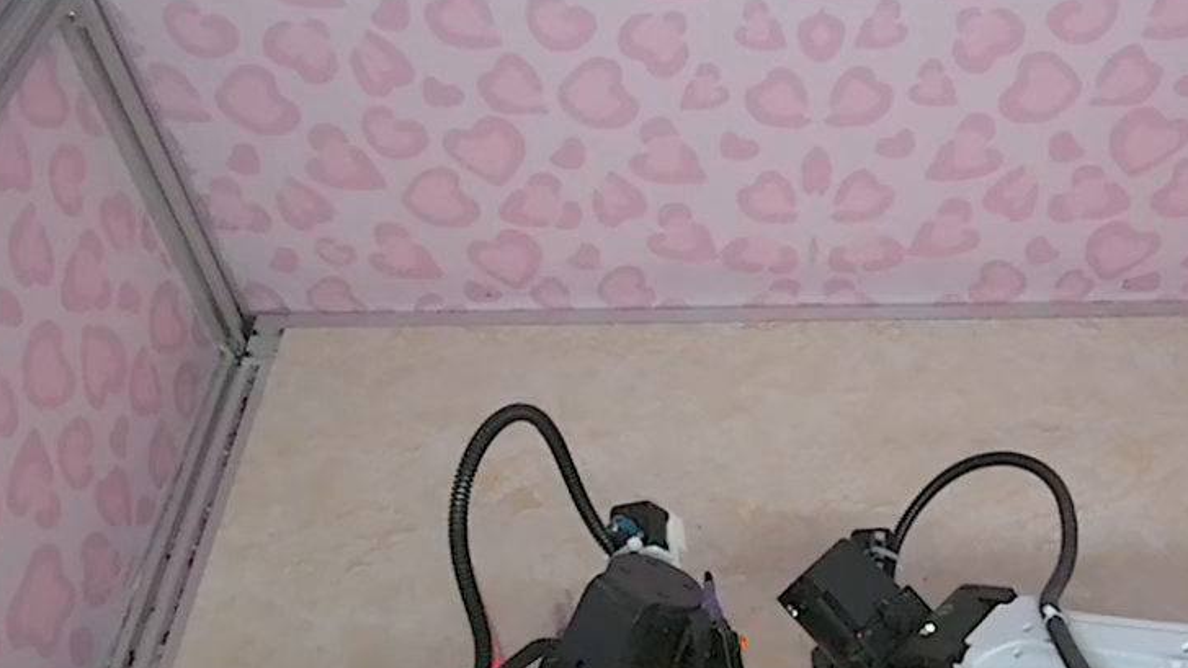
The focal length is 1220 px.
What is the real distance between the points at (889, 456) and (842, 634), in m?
0.377
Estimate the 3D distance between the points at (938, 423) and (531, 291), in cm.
43.4
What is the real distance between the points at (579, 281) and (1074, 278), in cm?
50.4
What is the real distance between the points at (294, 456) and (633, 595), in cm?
61.7
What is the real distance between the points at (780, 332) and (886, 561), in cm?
40.8
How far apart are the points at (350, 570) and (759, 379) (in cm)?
41.3
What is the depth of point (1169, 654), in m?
0.574
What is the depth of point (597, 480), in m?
1.109
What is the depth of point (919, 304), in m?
1.259
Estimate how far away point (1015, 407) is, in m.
1.162
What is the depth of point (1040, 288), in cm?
125.2
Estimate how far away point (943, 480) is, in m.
0.870
